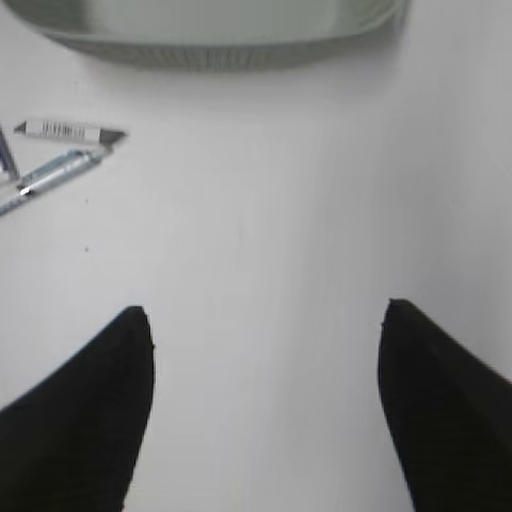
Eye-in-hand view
How distant is the pen at (16, 197) from the gripper fingertips?
a: 89.8 centimetres
b: 49.9 centimetres
c: 161.6 centimetres
d: 27.7 centimetres
d
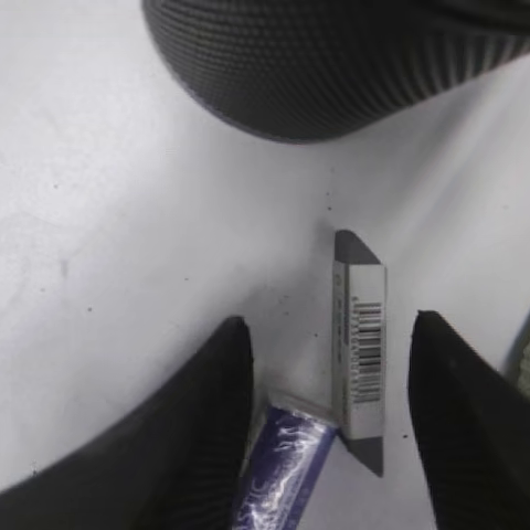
How distant is the white barcoded eraser at (360, 342) from the gripper fingertips?
a: 4.2 centimetres
b: 2.2 centimetres
b
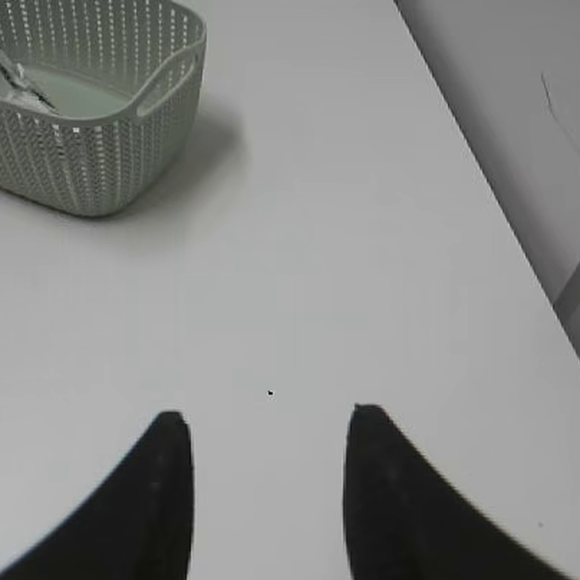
How distant is the basket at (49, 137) from the gripper fingertips?
a: 33.4 centimetres
b: 176.4 centimetres
c: 101.3 centimetres
d: 58.2 centimetres
a
